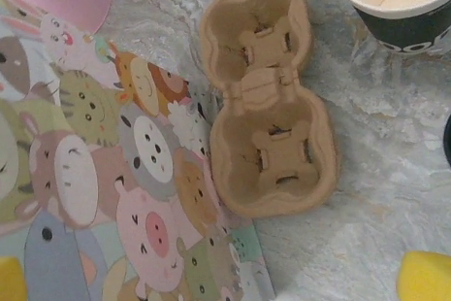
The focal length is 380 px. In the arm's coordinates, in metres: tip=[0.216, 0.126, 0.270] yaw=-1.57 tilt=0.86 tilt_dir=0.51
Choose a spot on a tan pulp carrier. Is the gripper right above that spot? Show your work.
Tan pulp carrier: pixel (269, 100)
Spot straight below the gripper: (368, 245)
Error right in the picture ≈ -0.057 m
Error up in the picture ≈ 0.121 m
Picture right, in the arm's axes = (cos(yaw), sin(yaw)) = (cos(-1.57), sin(-1.57)) = (0.001, -1.000)
Picture up, in the arm's axes = (-sin(yaw), cos(yaw)) = (1.000, 0.001)
Move = error right × picture right + error up × picture up = -0.057 × (0.001, -1.000) + 0.121 × (1.000, 0.001) = (0.121, 0.057) m
Target = tip + move = (0.216, 0.126) + (0.121, 0.057) = (0.337, 0.183) m
Length of the move = √(0.121² + 0.057²) = 0.134 m
Lined up (within 0.02 m)? 0.134 ≥ 0.02, so no
